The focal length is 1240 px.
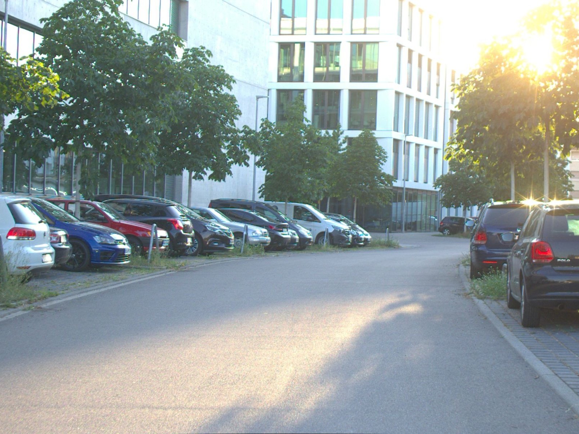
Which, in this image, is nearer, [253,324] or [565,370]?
[565,370]

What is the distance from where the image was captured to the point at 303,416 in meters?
8.46

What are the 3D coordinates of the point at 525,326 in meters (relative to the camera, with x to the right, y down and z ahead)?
(2.73, 1.25, 14.36)

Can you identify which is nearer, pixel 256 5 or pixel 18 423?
pixel 18 423

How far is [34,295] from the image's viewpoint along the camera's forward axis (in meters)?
17.1

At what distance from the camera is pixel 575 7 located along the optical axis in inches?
731

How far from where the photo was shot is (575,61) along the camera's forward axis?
59.7ft

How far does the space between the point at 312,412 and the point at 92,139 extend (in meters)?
19.5

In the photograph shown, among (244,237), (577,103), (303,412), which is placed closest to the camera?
(303,412)

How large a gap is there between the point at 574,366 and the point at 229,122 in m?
26.1

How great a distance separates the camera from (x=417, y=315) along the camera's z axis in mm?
15706

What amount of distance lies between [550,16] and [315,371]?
9.75 metres

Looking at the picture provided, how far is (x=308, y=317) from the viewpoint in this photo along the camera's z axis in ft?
50.5

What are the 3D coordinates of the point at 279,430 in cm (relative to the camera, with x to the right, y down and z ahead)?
(-6, 136, 794)

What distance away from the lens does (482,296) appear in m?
18.6

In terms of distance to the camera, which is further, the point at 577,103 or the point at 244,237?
the point at 244,237

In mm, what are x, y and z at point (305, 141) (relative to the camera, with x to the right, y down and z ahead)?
(660, -2994, 49313)

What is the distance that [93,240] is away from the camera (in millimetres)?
24197

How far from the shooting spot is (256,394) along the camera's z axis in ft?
30.8

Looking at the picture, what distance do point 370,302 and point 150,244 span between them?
10208 millimetres

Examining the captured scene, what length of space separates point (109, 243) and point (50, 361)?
1316 centimetres

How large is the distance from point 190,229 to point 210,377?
21426mm

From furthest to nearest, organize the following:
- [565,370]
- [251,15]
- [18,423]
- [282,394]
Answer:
[251,15], [565,370], [282,394], [18,423]
